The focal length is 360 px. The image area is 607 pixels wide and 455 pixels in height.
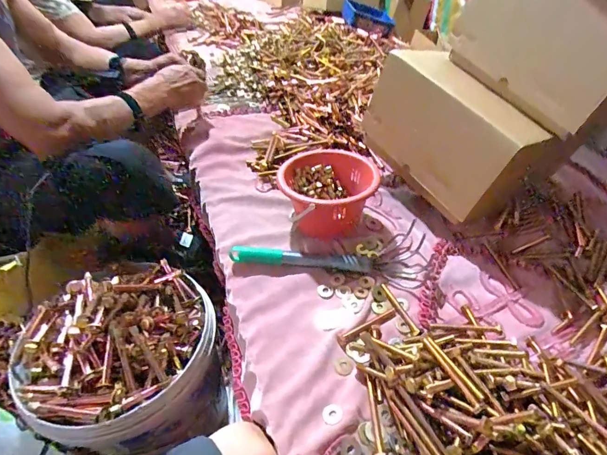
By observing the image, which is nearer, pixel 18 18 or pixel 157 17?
pixel 18 18

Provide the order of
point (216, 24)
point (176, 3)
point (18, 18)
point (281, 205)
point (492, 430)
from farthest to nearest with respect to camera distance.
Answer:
1. point (176, 3)
2. point (216, 24)
3. point (18, 18)
4. point (281, 205)
5. point (492, 430)

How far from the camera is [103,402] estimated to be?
22.48 inches

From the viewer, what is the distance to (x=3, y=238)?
0.838m

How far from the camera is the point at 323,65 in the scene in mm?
1119

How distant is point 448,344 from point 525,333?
15.6 cm

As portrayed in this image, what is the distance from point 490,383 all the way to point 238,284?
0.395m

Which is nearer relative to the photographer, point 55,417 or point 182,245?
point 55,417

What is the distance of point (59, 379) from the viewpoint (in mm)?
593

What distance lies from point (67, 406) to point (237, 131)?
63.3 cm

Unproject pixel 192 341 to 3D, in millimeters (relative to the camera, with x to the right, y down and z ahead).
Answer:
(-187, 196, 648)

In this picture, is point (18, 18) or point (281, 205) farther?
point (18, 18)

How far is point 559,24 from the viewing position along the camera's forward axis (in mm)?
565

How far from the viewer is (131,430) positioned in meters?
0.585

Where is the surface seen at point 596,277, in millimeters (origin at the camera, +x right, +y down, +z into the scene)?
(519, 89, 596)

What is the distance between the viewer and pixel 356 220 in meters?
0.686

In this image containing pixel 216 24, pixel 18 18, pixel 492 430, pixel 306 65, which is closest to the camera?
pixel 492 430

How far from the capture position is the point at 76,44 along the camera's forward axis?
0.991 m

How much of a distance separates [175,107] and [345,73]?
0.502 metres

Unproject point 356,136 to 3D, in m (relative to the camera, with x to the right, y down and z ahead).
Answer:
(0.134, -0.227, 0.901)

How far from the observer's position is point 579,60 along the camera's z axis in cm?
55.9

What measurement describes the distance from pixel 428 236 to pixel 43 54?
1009mm

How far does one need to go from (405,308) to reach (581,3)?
556 mm
